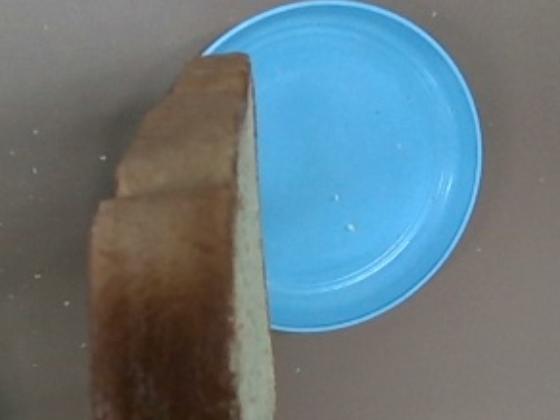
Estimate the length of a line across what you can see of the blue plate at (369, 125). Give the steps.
Actual size: about 19.2 cm
Opposite edges: (321, 0), (395, 304)
Size in pixels = sqrt((395 - 321)^2 + (304 - 0)^2) = 313 px
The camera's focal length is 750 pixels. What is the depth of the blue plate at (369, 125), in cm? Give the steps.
Depth = focal length * actual size / size in pixels = 750 * 19.2 / 313 = 46.0 cm
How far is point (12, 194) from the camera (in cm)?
42.6
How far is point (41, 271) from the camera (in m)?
0.445
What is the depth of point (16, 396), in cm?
46.8
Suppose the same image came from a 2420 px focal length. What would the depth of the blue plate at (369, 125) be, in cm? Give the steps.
Depth = focal length * actual size / size in pixels = 2420 * 19.2 / 313 = 148.4 cm
